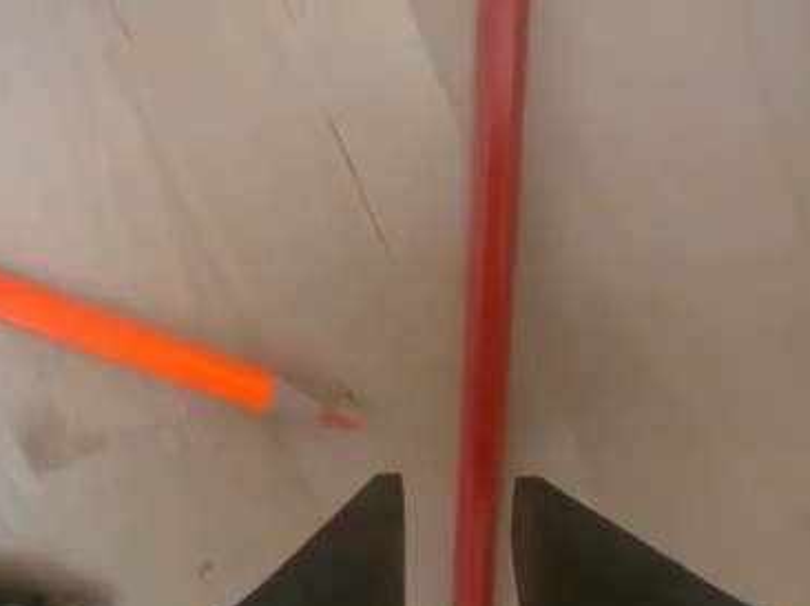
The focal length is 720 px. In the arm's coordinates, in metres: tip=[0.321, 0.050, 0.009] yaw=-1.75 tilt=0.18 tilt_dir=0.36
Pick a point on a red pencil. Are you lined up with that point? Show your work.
Red pencil: at (485, 332)
Going straight down, the gripper lands at: (468, 478)
Gap right in the picture ~ 0.002 m
Gap up in the picture ~ 0.026 m
Picture right, in the arm's axes = (cos(yaw), sin(yaw)) = (cos(-1.75), sin(-1.75)) = (-0.178, -0.984)
Picture up, in the arm's axes = (-sin(yaw), cos(yaw)) = (0.984, -0.178)
Move = gap right * picture right + gap up * picture up = 0.002 * (-0.178, -0.984) + 0.026 * (0.984, -0.178) = (0.025, -0.007) m
Goal = tip + move = (0.321, 0.050) + (0.025, -0.007) = (0.346, 0.043) m
Length of the move = sqrt(0.025**2 + (-0.007)**2) = 0.026 m
Lined up (within 0.02 m)? 0.026 >= 0.02, so no
